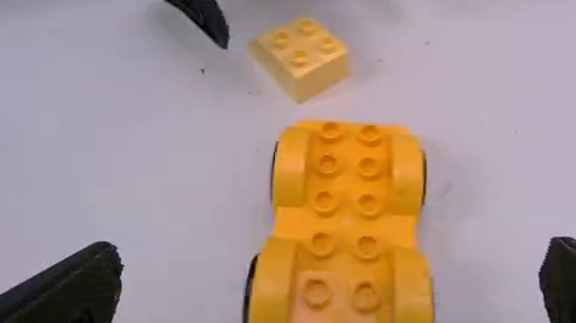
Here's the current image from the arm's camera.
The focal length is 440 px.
The yellow block at (x=348, y=305) — how much sideways and how much up or down to line up? (in centimeters) right by 0.5, down by 4.6
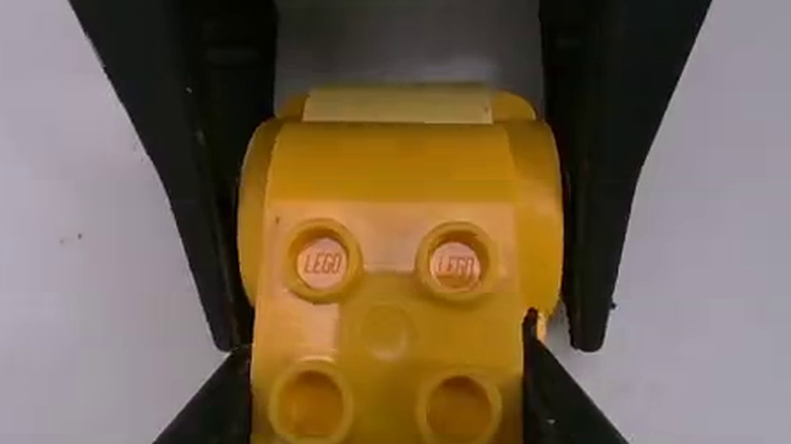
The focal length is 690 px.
The yellow block at (x=400, y=221) — how much sideways and how much up or down to line up? (in centimeters) right by 0.2, up by 2.2
